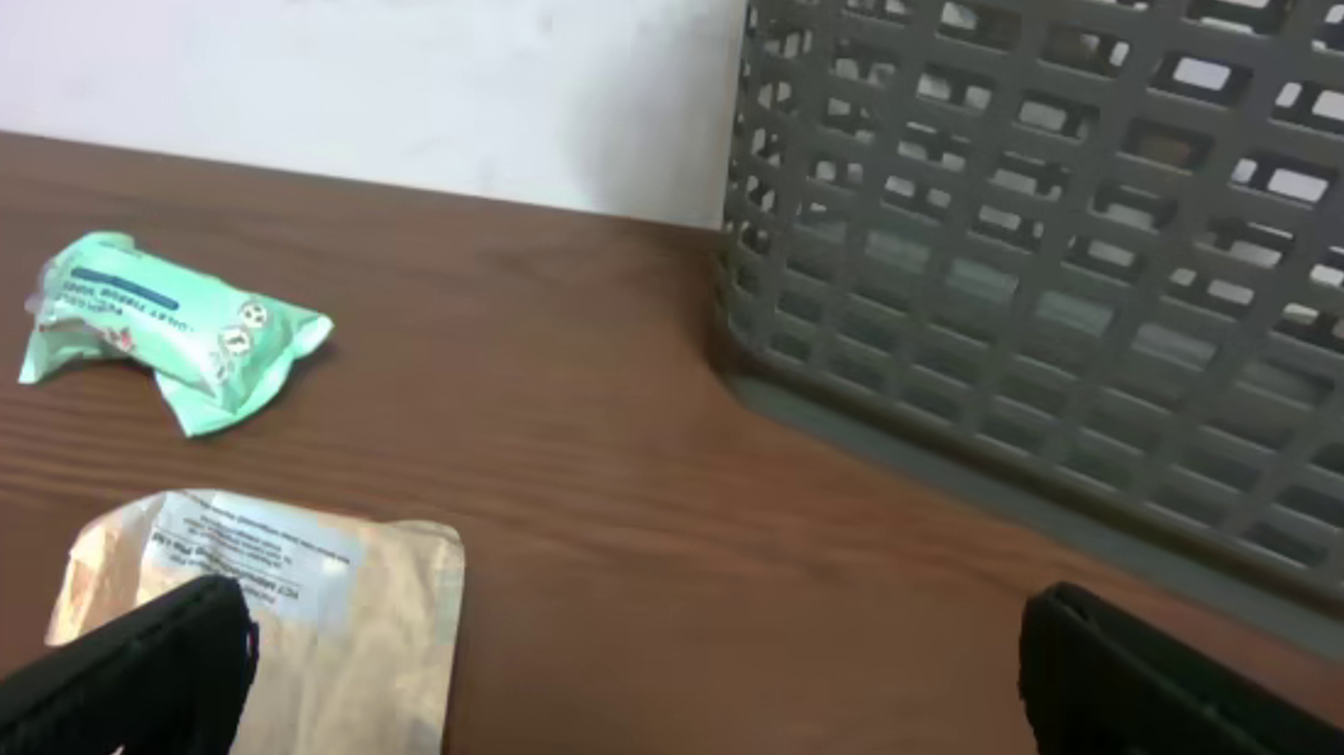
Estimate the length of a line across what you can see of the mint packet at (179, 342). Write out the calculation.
Real size ≈ 11.3 cm
Endpoints: (32, 295), (286, 377)
Size in the image = √((286 - 32)² + (377 - 295)²) = 267 px
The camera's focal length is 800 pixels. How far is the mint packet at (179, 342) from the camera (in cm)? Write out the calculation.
Depth = focal length × real size / size in the image = 800 × 11.3 / 267 = 33.9 cm
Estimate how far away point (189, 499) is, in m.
0.247
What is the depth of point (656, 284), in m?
0.539
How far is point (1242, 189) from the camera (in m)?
0.265
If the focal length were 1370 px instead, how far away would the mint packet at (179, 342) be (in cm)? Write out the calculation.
Depth = focal length × real size / size in the image = 1370 × 11.3 / 267 = 58.0 cm
